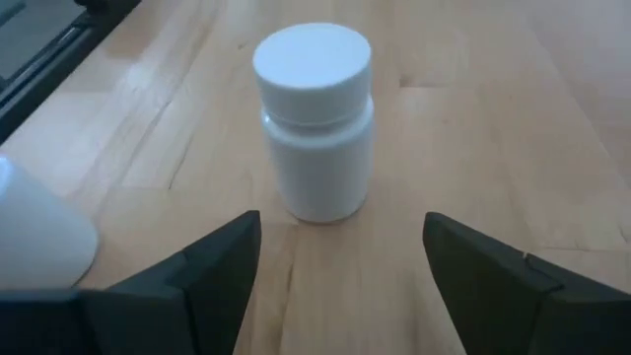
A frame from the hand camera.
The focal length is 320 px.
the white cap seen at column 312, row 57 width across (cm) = 3.3
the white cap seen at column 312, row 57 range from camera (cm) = 9.6
